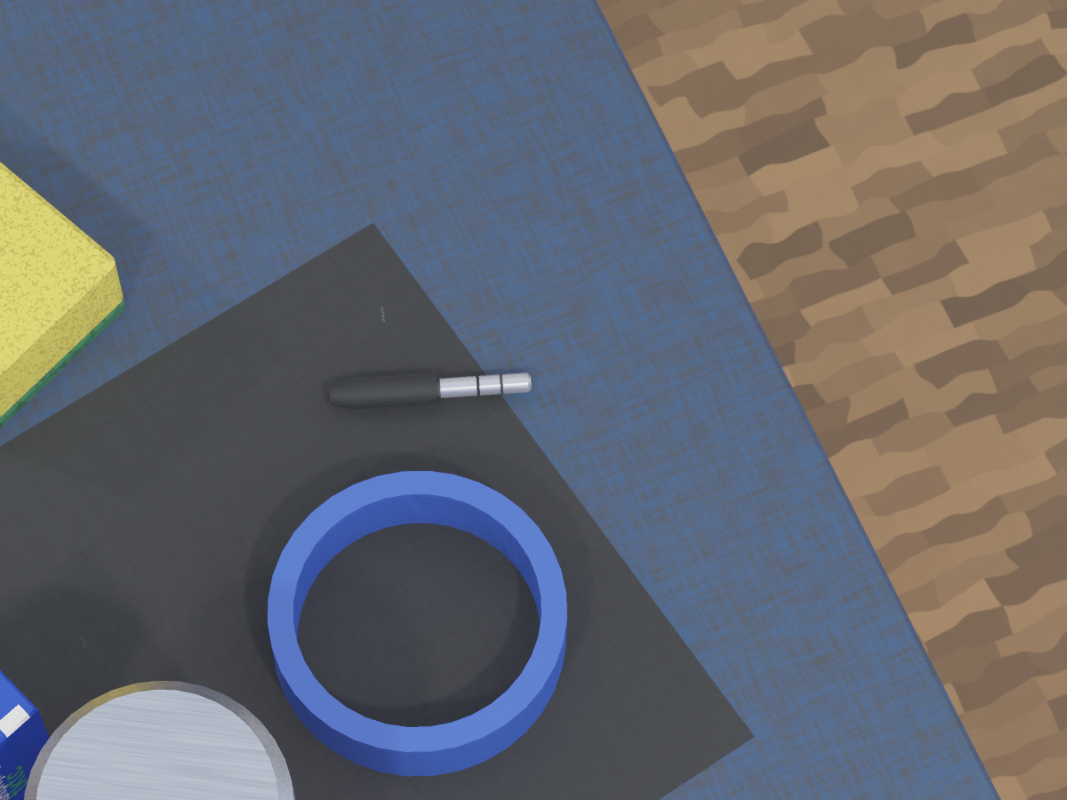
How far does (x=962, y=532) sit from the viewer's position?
1.850m

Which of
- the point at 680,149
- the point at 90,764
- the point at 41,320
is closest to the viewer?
the point at 90,764

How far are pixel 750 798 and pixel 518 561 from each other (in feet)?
0.339

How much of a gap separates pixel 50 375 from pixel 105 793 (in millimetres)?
206

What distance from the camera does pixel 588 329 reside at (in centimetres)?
111.7

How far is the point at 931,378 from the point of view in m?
1.887

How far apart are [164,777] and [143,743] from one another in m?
0.012

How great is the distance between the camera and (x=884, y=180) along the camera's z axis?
193.6 cm

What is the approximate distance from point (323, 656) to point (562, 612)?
0.256 ft

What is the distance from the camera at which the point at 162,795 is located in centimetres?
93.8

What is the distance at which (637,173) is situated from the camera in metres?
1.141

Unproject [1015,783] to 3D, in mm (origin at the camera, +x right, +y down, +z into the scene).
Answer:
(251, 200, 1793)

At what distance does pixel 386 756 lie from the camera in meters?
1.040

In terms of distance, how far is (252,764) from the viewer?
0.942 metres

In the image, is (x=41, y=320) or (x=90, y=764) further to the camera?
(x=41, y=320)

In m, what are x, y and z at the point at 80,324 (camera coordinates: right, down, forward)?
(-0.144, -0.024, 1.097)

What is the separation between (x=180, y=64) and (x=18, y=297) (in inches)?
4.64

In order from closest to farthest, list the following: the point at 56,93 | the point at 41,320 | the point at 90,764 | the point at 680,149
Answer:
the point at 90,764 < the point at 41,320 < the point at 56,93 < the point at 680,149

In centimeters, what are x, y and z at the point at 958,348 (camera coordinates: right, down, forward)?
(23.4, -2.9, 189.4)

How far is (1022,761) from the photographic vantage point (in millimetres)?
1798

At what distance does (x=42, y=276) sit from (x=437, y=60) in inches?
6.35

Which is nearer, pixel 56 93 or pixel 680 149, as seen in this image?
pixel 56 93

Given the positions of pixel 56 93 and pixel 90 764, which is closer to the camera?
pixel 90 764
